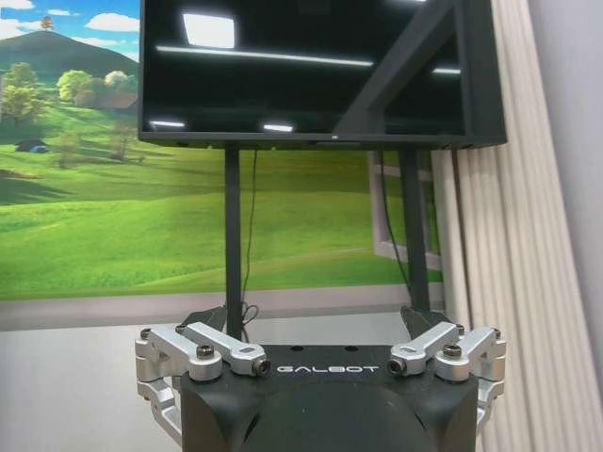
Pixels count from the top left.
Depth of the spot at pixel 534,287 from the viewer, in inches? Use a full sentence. Along the camera's viewing axis, the spot at pixel 534,287 is 40.3 in out.
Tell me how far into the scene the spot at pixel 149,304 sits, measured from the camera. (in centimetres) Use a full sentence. Along the camera's viewing axis, the spot at pixel 149,304 is 107.5 cm out.
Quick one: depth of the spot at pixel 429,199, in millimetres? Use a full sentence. The spot at pixel 429,199 has a depth from the camera of 1179 mm.
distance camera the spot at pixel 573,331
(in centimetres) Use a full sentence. The distance between the lens and the spot at pixel 573,331 is 100.9 cm.
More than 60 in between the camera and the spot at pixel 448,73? nope
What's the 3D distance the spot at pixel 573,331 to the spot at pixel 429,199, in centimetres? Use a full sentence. The distance of the spot at pixel 573,331 from the spot at pixel 429,199 is about 53.6 cm.
